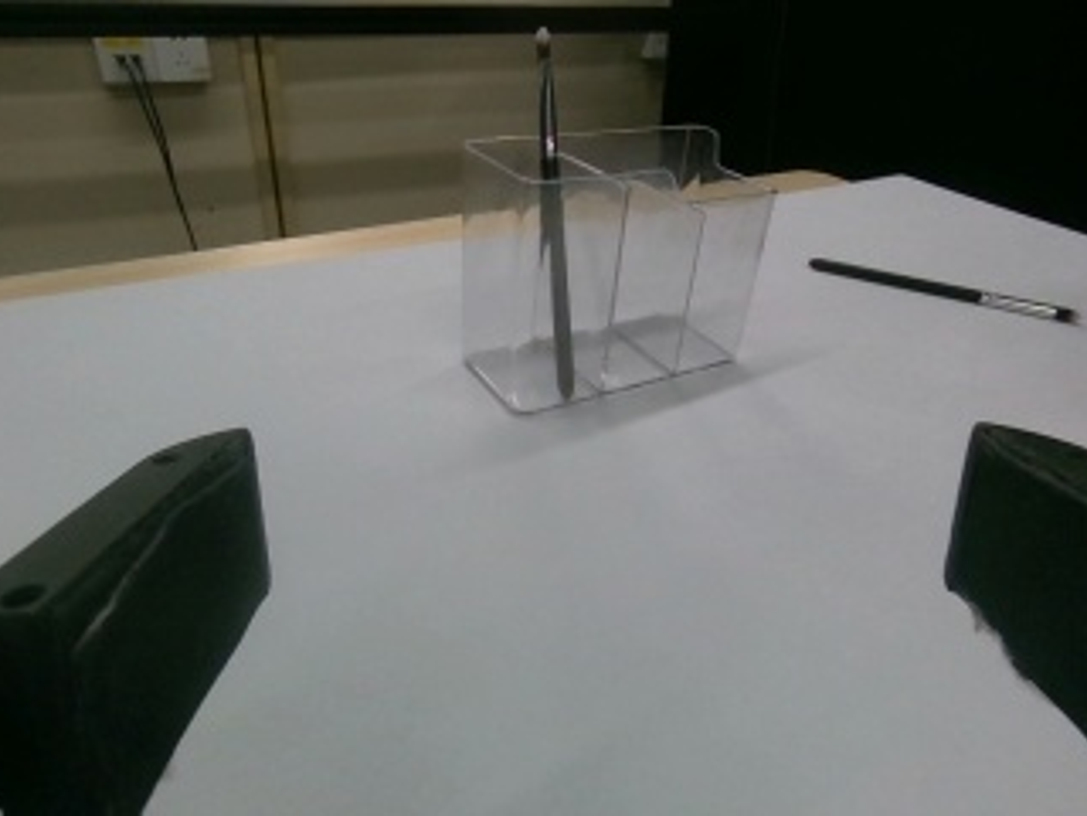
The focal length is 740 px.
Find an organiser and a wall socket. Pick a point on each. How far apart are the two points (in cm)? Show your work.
Organiser: at (667, 212), depth ≈ 29.3 cm
Wall socket: at (171, 56), depth ≈ 122.8 cm
Offset across the image ≈ 83.9 cm
Depth offset = 122.8 − 29.3 = 93.5 cm
Total distance = √(offset across the image² + depth offset²) = √(83.9² + 93.5²) = 125.6 cm
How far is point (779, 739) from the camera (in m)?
0.19
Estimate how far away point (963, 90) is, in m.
1.12
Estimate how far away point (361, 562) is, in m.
0.24
